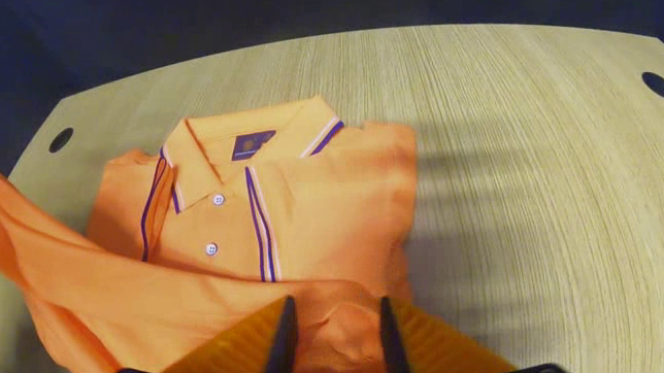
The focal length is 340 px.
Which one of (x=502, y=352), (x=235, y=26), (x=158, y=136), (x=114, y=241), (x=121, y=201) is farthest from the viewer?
(x=235, y=26)

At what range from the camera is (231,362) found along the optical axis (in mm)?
93

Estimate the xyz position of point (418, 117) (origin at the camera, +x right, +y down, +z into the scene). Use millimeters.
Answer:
(74, -66, 273)

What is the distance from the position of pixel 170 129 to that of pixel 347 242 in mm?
248

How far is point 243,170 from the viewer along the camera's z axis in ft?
0.827

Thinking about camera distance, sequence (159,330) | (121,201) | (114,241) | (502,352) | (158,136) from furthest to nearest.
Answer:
(158,136), (121,201), (114,241), (159,330), (502,352)

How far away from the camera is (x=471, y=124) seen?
25.7 centimetres

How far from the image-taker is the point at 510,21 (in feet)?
1.116

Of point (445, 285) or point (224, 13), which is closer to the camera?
point (445, 285)

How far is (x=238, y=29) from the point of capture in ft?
1.243

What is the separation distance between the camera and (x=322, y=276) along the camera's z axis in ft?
0.636

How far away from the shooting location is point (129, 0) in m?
0.311

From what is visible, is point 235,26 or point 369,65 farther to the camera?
point 235,26

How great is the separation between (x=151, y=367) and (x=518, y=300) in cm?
23.0

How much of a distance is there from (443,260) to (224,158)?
19.8 centimetres

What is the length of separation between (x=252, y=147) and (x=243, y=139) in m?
0.015

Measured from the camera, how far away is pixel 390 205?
0.216 meters

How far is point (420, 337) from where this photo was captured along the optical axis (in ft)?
0.360

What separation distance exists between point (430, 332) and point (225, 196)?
18.3 centimetres

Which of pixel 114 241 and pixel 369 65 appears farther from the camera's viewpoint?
pixel 369 65

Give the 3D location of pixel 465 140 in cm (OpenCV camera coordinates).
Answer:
(10.6, -4.0, 24.7)

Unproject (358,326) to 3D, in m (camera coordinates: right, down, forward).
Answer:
(0.014, 0.086, 0.165)

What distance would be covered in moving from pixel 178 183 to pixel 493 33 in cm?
40.2
